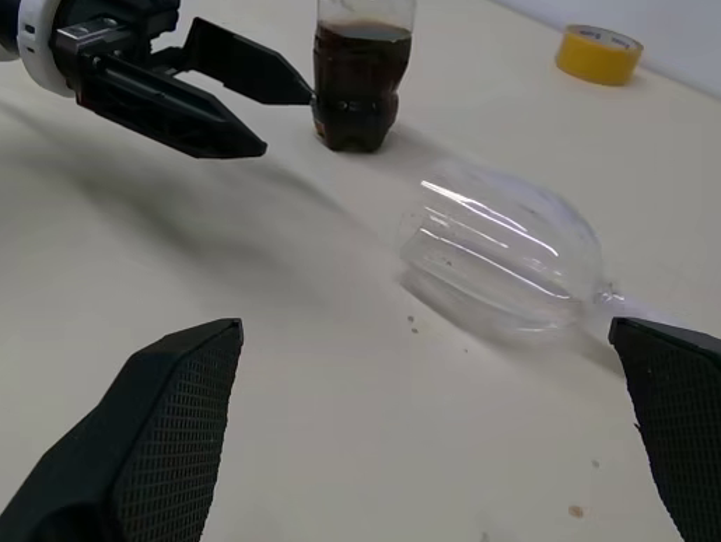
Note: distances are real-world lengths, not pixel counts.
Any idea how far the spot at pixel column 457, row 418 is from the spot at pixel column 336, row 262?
10.9 centimeters

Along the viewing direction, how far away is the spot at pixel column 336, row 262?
29.9 centimeters

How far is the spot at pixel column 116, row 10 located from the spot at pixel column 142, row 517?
26.1 centimeters

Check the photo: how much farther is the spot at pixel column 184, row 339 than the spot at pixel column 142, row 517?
2.3 centimeters

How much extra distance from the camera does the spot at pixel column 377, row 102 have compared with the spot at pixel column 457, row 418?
14.4 centimeters

